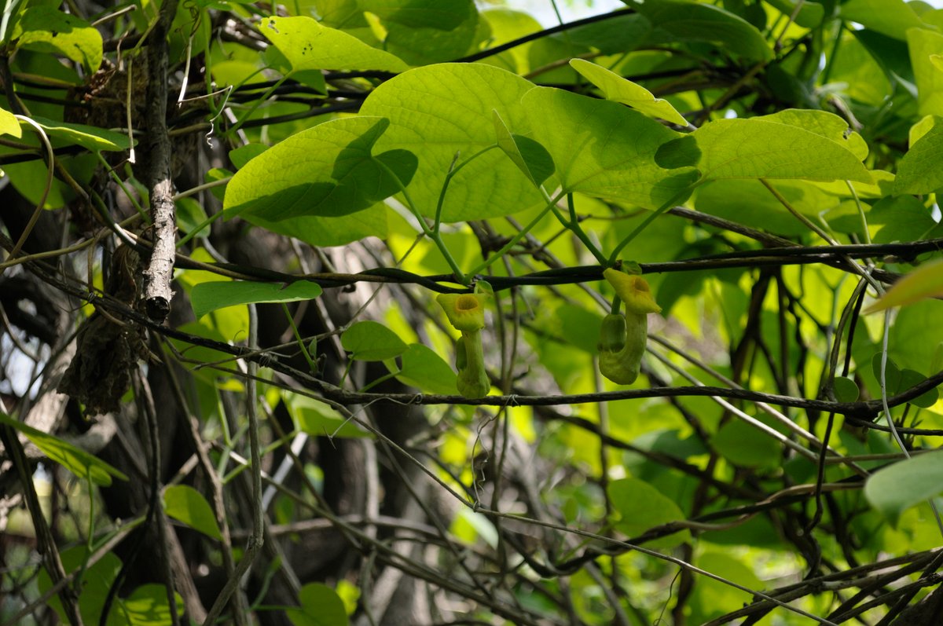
From the camera, how far is the green leaf at pixel (x=762, y=153), in mm? Just the number. Answer: 329
Any idea how wide the curved flower tube at pixel (x=625, y=328) is, in mm? Just the number. Answer: 14
Report the longest visible dimension of the thin green stem at pixel (x=424, y=225). (in mm) Just the number. Answer: 47
